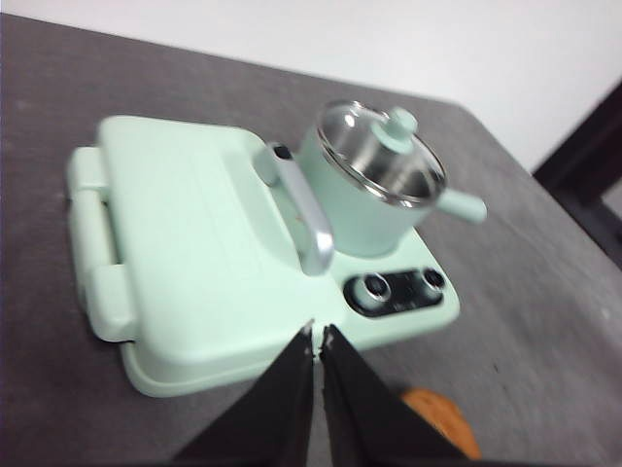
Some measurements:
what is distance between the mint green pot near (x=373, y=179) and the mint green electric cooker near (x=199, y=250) approx 19.6cm
